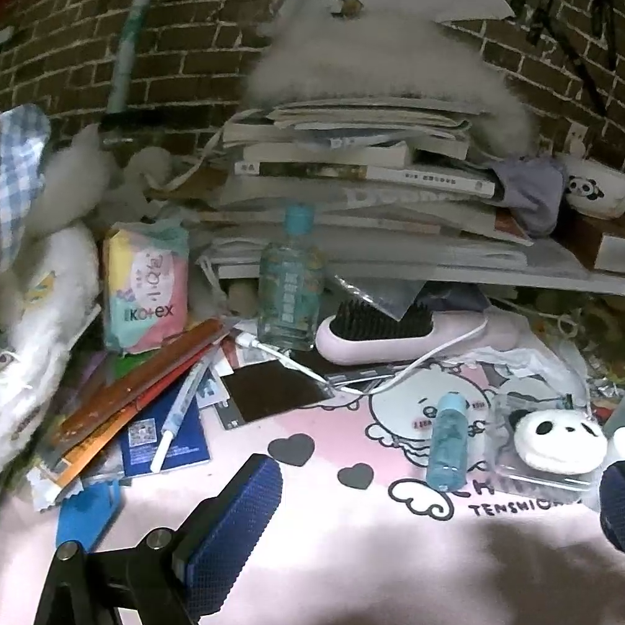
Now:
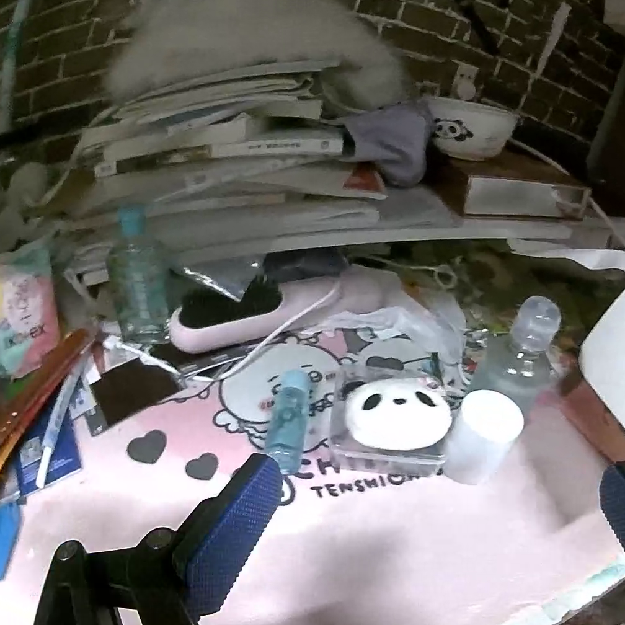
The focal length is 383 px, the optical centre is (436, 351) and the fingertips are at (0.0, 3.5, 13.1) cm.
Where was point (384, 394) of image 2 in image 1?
[555, 421]
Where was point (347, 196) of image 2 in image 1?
[498, 238]
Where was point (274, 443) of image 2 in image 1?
[436, 460]
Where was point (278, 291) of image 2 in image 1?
[431, 317]
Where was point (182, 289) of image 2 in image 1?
[336, 300]
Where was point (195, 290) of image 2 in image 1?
[351, 302]
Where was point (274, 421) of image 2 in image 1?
[434, 440]
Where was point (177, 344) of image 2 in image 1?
[324, 353]
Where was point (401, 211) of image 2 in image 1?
[542, 259]
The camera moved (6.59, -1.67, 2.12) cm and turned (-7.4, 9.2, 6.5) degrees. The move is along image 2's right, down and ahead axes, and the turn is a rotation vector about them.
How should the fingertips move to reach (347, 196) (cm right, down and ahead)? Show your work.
Same point in image 1: (498, 238)
Lens distortion: too large to triangulate
Estimated depth: about 31.0 cm
Right of the camera: about -7.8 cm
Down from the camera: about -13.7 cm
Offset = (right, down, depth) - fingertips = (-7.8, -13.7, 31.0) - (0.0, 3.5, 13.1) = (-7.8, -17.2, 17.9) cm
If I closed now, would that point be between the fingertips? no
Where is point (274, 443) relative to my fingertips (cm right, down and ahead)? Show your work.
Same point in image 1: (436, 460)
Lens distortion: too large to triangulate
Estimated depth: about 20.3 cm
Right of the camera: about -9.3 cm
Down from the camera: about 5.3 cm
Offset = (right, down, depth) - fingertips = (-9.3, 5.3, 20.3) - (0.0, 3.5, 13.1) = (-9.3, 1.8, 7.2) cm
If I closed now, would that point be between the fingertips? no
